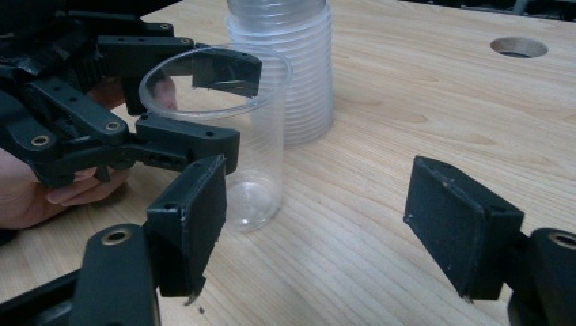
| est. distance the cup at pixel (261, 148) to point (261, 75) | 48 mm |
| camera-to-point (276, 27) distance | 171 mm |
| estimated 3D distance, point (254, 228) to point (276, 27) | 122 mm |
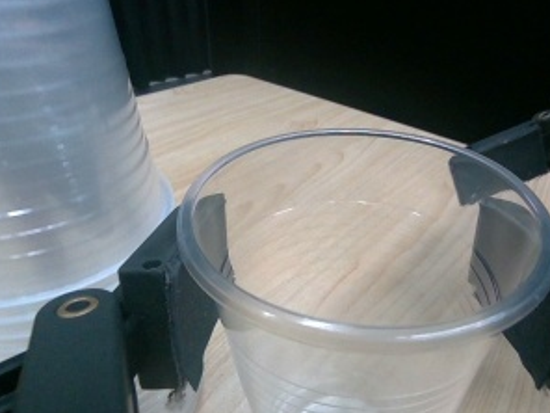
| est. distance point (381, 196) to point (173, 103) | 377 mm |
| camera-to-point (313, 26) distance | 1004 mm |
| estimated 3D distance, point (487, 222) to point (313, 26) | 1015 mm |
